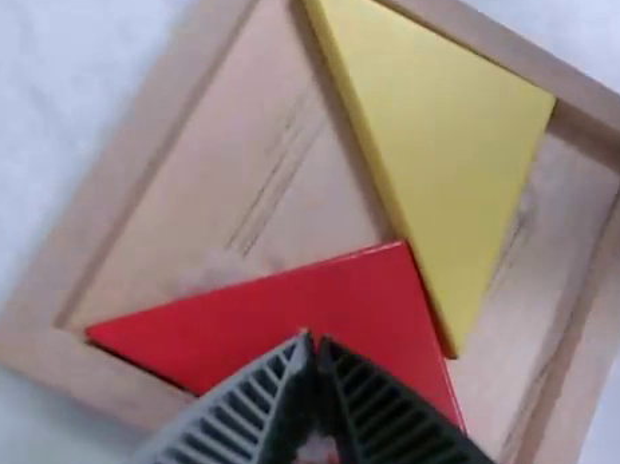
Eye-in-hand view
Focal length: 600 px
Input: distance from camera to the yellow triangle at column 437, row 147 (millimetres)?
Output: Roughly 151 millimetres
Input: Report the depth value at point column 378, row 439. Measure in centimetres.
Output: Roughly 9.4 centimetres
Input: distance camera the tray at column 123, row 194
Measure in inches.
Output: Roughly 5.5 inches
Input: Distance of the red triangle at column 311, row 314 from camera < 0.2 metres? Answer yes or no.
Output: Yes
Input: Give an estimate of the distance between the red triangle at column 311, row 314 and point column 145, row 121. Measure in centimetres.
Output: Roughly 5.9 centimetres
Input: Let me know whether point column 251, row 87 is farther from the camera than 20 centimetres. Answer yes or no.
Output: No
